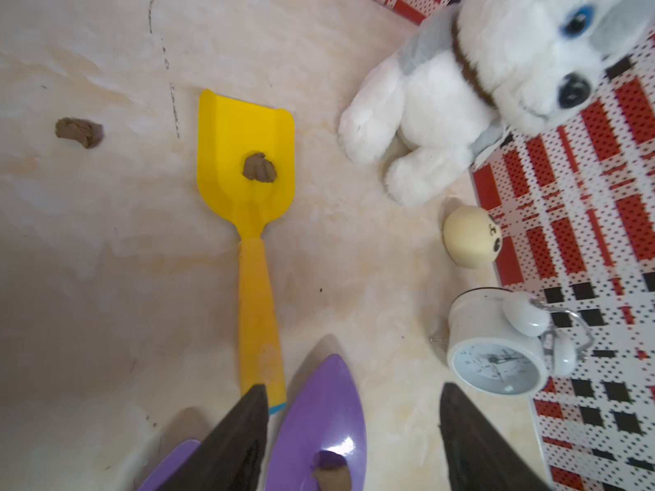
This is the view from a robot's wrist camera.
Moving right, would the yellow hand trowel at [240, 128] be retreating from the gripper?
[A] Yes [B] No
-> B
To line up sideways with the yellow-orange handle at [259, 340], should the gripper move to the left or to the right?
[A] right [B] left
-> B
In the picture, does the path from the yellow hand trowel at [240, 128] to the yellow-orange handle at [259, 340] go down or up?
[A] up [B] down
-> B
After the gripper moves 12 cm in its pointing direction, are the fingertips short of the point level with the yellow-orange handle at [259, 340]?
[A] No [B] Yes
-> A
